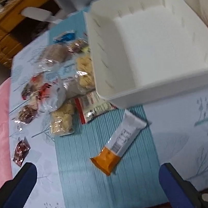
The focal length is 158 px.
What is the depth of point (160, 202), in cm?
25.2
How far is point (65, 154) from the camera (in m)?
0.363
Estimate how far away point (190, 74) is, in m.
0.205
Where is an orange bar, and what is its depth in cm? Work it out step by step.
Location: (118, 146)
Edge pixels: (98, 169), (137, 116)
Size in pixels = √((137 − 98)² + (169 − 116)²) = 66 px
Real size ≈ 13.0 cm
Distance = focal length × real size / size in pixels = 158 × 13.0 / 66 = 31.1 cm
